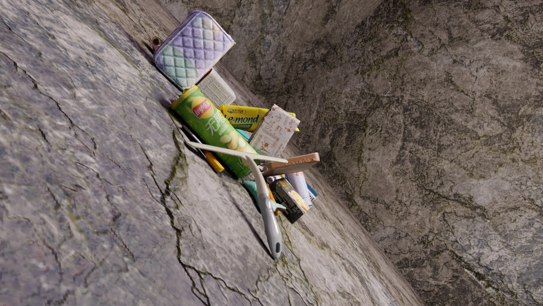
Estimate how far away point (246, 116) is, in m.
1.110
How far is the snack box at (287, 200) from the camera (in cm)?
103.6
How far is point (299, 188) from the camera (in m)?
1.094
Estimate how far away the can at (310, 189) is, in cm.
118.4
